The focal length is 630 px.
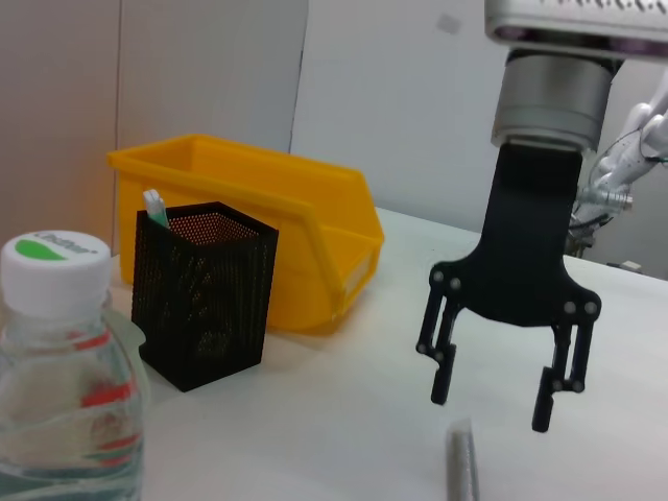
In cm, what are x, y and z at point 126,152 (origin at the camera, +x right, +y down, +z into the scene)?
(-16.9, -8.5, 54.0)

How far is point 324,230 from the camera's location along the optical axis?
24.29 inches

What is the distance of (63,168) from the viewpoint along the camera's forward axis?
537mm

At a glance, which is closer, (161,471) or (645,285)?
(161,471)

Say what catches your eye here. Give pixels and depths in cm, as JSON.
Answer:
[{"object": "knife", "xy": [461, 466], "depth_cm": 39.8}, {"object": "pen holder", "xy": [204, 292], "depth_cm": 41.7}, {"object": "trash can", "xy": [260, 210], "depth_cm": 49.9}]

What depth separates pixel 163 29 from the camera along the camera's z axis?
612 millimetres

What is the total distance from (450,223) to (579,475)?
21.86 inches

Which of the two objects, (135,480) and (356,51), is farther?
(356,51)

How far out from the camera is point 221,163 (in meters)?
0.637

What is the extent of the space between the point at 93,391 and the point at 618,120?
2.678 m

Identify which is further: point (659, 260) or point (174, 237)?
point (659, 260)

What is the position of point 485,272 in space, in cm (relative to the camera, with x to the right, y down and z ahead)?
(8.1, 1.0, 32.5)

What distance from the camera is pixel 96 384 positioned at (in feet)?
0.721

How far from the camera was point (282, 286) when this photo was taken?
520mm

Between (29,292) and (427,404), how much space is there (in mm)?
338

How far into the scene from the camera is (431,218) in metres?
0.950

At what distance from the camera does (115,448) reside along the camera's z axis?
22.9 cm

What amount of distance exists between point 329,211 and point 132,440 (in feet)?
1.318
